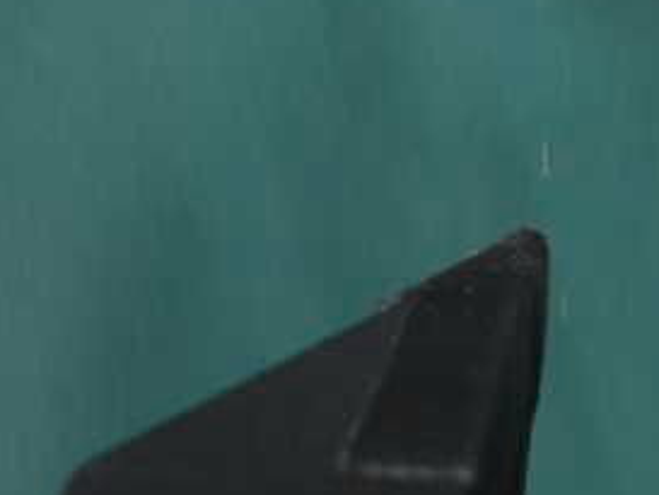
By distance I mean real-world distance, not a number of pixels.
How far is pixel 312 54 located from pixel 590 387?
79mm

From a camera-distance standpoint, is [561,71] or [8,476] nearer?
[8,476]

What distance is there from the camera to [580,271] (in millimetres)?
276

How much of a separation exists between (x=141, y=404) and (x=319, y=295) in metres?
0.035

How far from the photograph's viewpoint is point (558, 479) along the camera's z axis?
0.856 ft

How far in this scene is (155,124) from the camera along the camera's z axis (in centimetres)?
28.2

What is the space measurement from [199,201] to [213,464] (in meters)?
0.180

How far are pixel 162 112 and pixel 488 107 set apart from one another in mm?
59

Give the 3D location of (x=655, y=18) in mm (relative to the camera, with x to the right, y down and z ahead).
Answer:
(62, -44, 296)

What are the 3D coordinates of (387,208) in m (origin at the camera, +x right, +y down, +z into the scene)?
(0.010, -0.007, 0.279)

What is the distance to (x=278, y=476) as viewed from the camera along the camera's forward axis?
97mm

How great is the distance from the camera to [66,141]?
28.0 centimetres

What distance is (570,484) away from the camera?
26.2 cm

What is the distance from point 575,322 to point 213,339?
0.206 feet

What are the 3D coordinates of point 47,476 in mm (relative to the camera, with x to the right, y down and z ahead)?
(-45, 37, 259)

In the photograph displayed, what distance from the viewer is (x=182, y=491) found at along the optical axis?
0.312ft

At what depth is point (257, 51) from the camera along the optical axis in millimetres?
288

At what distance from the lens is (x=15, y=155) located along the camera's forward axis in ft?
0.914
